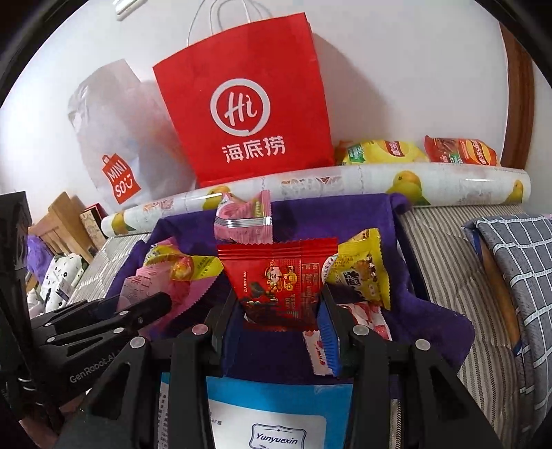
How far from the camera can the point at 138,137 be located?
0.855 ft

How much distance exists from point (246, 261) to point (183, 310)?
130 mm

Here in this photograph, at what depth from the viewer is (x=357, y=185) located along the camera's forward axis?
0.790 ft

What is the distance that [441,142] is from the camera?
10.90 inches

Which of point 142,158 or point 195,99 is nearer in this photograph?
point 195,99

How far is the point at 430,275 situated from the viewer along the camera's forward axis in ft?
0.595

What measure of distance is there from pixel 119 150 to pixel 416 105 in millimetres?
537

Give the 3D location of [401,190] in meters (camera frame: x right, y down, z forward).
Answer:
(0.149, -0.055, 0.227)

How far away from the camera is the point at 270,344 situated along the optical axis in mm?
164

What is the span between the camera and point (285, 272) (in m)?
0.096

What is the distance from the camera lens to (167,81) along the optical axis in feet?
0.698

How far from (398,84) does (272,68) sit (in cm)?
23.8

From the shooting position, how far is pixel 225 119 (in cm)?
25.6

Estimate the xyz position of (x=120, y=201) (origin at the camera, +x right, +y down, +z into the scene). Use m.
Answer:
(-0.325, -0.067, 0.337)

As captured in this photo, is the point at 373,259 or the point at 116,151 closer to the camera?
the point at 373,259

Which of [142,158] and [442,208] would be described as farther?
[142,158]

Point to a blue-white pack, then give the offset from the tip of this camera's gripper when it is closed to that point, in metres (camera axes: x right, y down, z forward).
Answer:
[269,415], offset (-0.007, 0.055, -0.051)

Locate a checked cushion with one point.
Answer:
(517,276)

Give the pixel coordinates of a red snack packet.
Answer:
(280, 272)

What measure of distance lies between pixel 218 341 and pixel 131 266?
23.6cm
